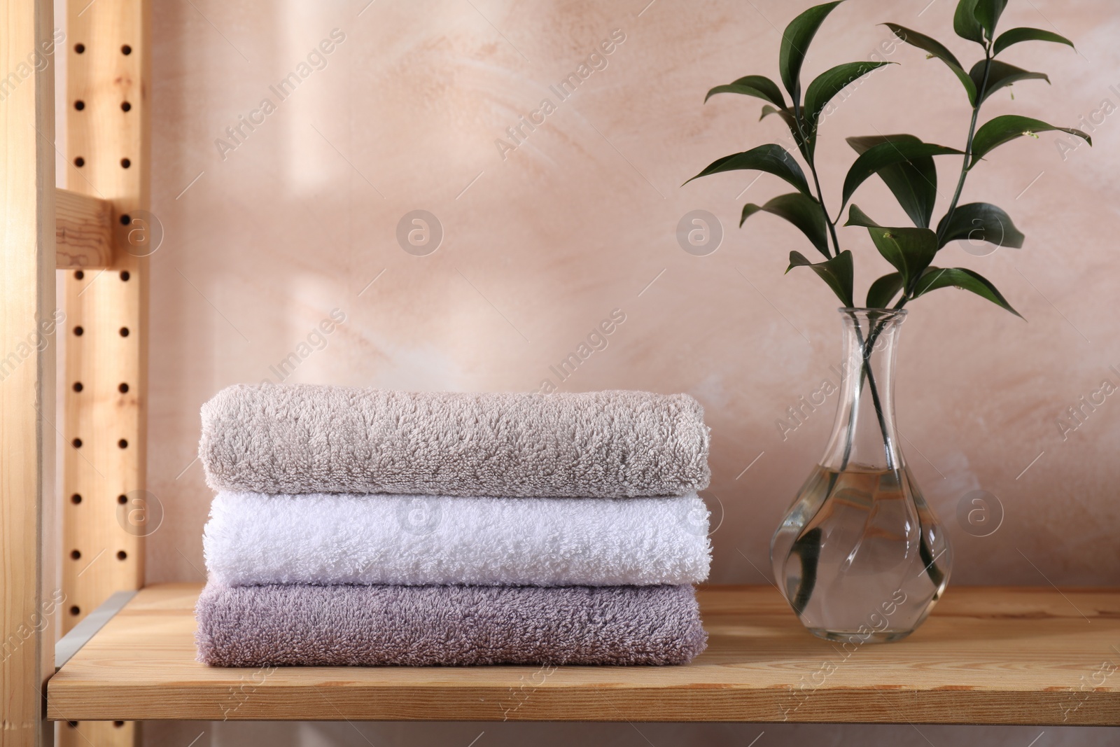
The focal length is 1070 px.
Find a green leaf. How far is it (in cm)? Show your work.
Location: (761, 164)
Edge pixels: (681, 185), (804, 173)
Size in pixels = √((804 − 681)² + (185 − 173)²) = 124 px
Physical size ≈ 8.2 cm
Distance = focal length × physical size / size in pixels = 1070 × 8.2 / 124 = 70.8 cm
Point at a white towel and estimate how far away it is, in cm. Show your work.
Location: (453, 541)
Edge pixels: (203, 541), (709, 545)
Size in pixels = √((709 − 203)² + (545 − 541)²) = 506 px
Physical size ≈ 31.1 cm
Distance = focal length × physical size / size in pixels = 1070 × 31.1 / 506 = 65.8 cm
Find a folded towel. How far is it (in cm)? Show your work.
Location: (449, 442)
Edge pixels: (203, 438), (705, 447)
Size in pixels = √((705 − 203)² + (447 − 438)²) = 502 px
Physical size ≈ 31.0 cm
Distance = focal length × physical size / size in pixels = 1070 × 31.0 / 502 = 66.1 cm
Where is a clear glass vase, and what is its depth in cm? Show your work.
Location: (862, 510)
Edge pixels: (858, 640), (868, 311)
Size in pixels = √((868 − 858)² + (640 − 311)²) = 329 px
Physical size ≈ 21.8 cm
Distance = focal length × physical size / size in pixels = 1070 × 21.8 / 329 = 70.9 cm
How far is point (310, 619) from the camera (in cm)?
64.8
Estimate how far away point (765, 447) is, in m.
0.865
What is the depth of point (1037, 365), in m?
0.868
